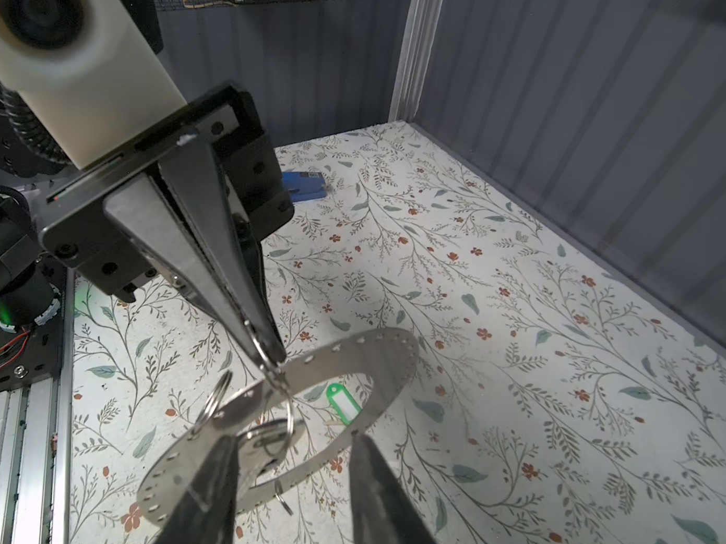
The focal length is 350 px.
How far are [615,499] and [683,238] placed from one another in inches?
13.35

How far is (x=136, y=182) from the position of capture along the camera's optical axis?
4.51 inches

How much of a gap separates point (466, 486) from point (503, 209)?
0.437m

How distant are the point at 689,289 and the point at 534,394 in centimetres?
28.7

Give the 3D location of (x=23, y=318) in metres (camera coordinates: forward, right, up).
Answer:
(0.346, -0.397, -0.053)

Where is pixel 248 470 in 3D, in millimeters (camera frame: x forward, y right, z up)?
(115, -39, -62)

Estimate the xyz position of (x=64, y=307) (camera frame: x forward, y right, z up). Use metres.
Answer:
(0.393, -0.386, -0.045)

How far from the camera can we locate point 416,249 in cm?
55.9

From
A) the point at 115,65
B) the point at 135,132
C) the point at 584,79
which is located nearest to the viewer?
the point at 115,65

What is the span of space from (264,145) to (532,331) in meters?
0.432

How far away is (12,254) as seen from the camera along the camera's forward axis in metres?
0.296

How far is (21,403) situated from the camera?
0.319 m

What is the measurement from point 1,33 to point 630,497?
509mm

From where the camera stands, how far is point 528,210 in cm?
66.1

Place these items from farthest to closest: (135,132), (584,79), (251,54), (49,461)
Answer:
(251,54) > (584,79) > (49,461) > (135,132)

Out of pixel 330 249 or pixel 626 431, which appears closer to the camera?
pixel 626 431

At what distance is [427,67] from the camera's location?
2.641ft

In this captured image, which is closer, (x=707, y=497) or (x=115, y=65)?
(x=115, y=65)

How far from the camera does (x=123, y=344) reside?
37.7 cm

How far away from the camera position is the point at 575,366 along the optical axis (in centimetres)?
46.4

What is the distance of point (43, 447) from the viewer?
0.975ft

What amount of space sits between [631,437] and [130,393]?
51.7cm
